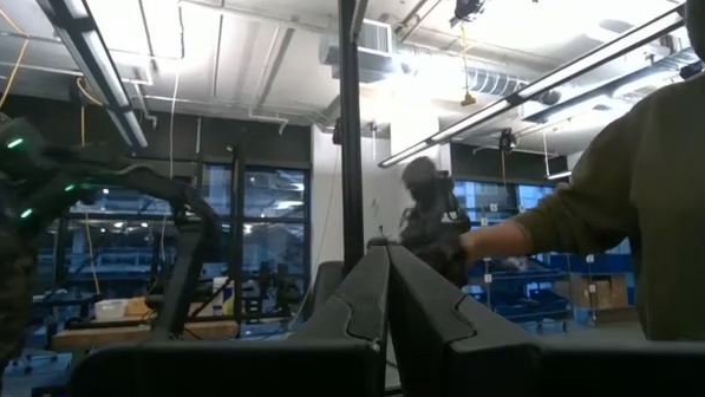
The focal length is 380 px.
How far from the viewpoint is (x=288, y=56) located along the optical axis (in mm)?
3646

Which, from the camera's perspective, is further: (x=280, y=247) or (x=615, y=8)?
(x=280, y=247)

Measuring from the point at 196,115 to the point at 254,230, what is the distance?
158.5 cm

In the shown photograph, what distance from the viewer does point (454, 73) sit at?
10.683 feet

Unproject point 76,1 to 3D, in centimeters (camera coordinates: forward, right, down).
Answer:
(185.6, -134.6, -95.8)

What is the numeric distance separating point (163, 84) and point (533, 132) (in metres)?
4.503

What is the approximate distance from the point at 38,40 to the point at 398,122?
11.717ft

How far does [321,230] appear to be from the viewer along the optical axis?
4.684 meters

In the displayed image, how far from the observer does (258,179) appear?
488.4 centimetres

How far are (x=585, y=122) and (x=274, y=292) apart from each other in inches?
170.85

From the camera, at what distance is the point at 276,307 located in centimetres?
215.0

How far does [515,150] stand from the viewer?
527.5 centimetres

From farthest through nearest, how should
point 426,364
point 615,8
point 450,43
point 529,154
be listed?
point 529,154 → point 450,43 → point 615,8 → point 426,364

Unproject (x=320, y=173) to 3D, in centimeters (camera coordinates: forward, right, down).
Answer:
(486.2, -40.4, -32.1)

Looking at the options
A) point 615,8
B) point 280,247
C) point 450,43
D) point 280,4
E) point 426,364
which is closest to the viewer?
point 426,364

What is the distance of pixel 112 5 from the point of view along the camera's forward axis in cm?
292.6

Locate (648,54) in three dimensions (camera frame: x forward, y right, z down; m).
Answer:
(2.985, 2.359, -1.143)

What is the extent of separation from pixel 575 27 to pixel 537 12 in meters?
0.406

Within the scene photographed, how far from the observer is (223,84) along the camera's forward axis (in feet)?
13.558

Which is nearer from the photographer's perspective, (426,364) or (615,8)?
(426,364)

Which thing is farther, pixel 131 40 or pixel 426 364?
pixel 131 40

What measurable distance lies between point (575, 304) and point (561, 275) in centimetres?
32.9

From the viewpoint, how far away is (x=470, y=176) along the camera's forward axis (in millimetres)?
5158
